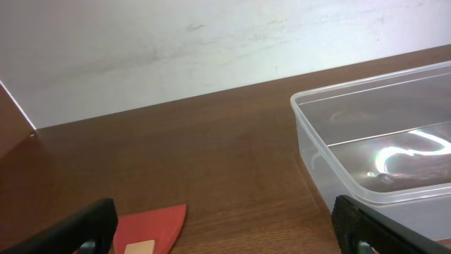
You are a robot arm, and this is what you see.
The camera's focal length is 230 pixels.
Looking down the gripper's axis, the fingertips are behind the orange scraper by 12.5 centimeters.
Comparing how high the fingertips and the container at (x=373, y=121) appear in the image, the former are lower.
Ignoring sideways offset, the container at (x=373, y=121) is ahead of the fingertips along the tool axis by 23.7 centimeters.
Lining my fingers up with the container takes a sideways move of 21.8 centimeters to the right.
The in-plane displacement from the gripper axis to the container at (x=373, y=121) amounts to 21.8 centimeters to the right and 6.7 centimeters down.
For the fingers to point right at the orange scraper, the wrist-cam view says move down.
